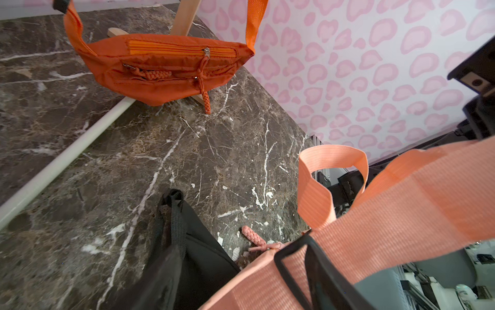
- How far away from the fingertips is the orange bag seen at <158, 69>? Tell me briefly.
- Estimated at 30.9 cm.
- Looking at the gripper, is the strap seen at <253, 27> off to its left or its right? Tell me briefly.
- Right!
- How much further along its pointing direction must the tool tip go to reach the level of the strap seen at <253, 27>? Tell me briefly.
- 34.4 cm along the approach axis.
